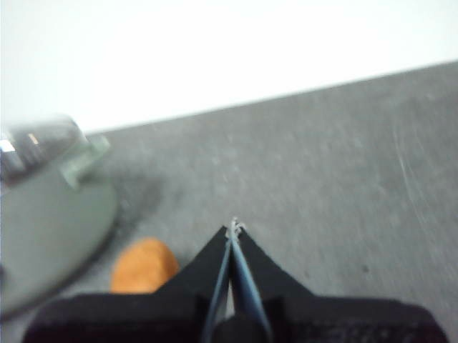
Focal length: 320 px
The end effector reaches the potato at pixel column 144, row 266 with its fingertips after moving 8.1 cm left, 11.3 cm down and 13.5 cm forward.
